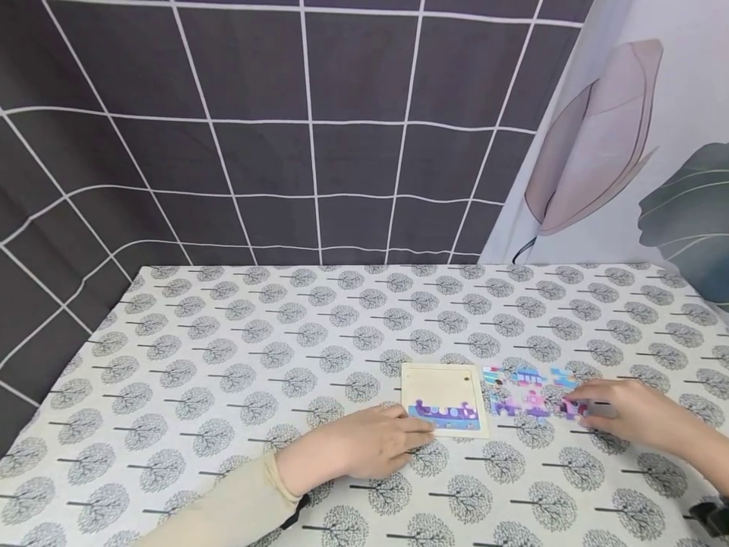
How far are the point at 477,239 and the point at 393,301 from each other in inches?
7.72

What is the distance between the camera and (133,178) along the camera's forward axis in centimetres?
51.8

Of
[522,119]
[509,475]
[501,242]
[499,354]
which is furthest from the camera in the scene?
[501,242]

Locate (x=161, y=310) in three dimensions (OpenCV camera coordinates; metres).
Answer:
(-0.340, 0.070, 0.600)

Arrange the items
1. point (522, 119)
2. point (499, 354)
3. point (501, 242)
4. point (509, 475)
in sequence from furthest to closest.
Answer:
point (501, 242) → point (499, 354) → point (522, 119) → point (509, 475)

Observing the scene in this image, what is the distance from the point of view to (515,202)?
1.886 feet

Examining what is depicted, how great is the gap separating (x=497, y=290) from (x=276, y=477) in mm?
477

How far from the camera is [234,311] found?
59.8cm

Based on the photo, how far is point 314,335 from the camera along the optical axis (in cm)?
56.7

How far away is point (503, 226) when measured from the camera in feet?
1.993

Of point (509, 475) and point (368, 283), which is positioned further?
point (368, 283)

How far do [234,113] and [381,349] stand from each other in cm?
41.0

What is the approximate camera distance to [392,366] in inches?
20.58

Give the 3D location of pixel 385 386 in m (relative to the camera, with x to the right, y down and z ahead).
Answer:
(0.029, 0.176, 0.500)

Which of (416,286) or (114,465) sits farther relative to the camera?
(416,286)

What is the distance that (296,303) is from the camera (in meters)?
0.612

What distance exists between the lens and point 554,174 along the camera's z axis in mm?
561

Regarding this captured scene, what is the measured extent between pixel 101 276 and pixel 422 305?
0.527 metres

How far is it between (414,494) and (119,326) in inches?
20.18

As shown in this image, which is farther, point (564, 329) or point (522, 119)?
point (564, 329)

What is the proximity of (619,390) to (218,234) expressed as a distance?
61.9 centimetres

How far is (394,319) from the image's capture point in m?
0.589

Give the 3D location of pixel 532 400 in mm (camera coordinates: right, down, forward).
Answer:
(226, 190, 479)
